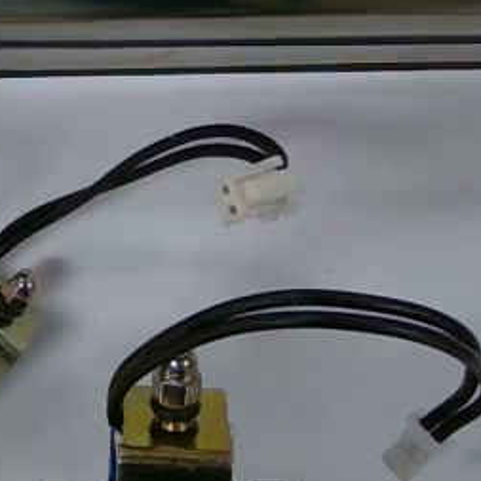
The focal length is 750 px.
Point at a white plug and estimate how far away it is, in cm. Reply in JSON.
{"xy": [269, 189], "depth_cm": 12.5}
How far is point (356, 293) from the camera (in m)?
0.128
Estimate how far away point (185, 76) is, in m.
0.119
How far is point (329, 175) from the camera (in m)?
0.125
